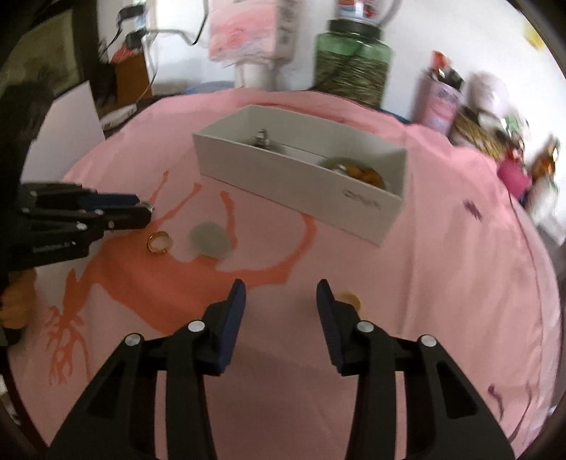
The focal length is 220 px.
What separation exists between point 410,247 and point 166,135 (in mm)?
341

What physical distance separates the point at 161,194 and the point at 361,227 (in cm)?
18.3

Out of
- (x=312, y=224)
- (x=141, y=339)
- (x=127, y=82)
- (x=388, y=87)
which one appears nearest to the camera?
(x=141, y=339)

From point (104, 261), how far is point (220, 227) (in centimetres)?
10.7

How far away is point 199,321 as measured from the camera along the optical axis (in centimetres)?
7.3

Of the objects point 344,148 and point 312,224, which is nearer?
point 312,224

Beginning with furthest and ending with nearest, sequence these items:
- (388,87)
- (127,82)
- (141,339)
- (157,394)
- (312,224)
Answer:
1. (127,82)
2. (388,87)
3. (312,224)
4. (157,394)
5. (141,339)

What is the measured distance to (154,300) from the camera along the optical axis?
12.1 cm

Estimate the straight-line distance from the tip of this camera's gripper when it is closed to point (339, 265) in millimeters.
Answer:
43

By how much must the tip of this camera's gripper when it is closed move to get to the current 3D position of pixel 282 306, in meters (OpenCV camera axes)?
(0.000, 0.008, -0.005)

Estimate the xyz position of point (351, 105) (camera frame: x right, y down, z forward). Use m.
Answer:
(0.096, -0.173, 0.251)

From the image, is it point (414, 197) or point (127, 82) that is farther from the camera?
point (127, 82)

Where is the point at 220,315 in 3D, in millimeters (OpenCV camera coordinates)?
(-24, 34, 81)

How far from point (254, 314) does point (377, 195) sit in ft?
0.345

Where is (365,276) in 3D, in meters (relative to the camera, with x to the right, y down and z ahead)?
(0.057, 0.030, 0.137)

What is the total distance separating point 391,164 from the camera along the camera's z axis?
7.42 inches

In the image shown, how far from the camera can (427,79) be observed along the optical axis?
0.217 meters

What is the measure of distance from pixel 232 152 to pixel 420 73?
354 millimetres

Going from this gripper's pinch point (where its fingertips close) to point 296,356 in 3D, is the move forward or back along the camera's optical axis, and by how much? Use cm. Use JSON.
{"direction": "back", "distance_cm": 2.4}

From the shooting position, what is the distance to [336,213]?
155 mm

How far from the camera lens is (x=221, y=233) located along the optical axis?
0.159 metres

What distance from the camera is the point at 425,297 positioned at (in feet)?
0.406

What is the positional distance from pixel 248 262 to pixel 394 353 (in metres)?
0.106

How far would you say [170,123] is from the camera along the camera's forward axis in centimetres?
29.9

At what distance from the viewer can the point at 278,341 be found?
0.110 m

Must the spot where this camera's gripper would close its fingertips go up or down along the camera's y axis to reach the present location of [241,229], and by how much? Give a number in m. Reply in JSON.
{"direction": "up", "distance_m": 0.039}

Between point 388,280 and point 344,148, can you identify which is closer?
point 388,280
